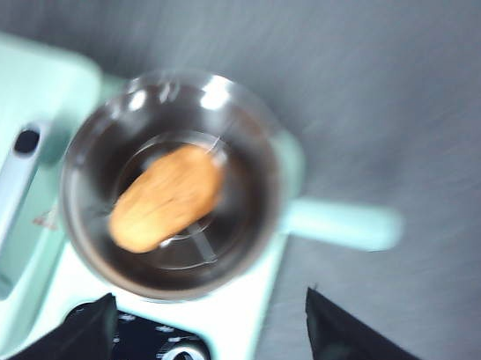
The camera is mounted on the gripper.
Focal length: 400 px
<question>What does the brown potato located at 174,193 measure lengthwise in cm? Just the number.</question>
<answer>8.7</answer>
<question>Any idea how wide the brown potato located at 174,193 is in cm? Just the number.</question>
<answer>4.6</answer>
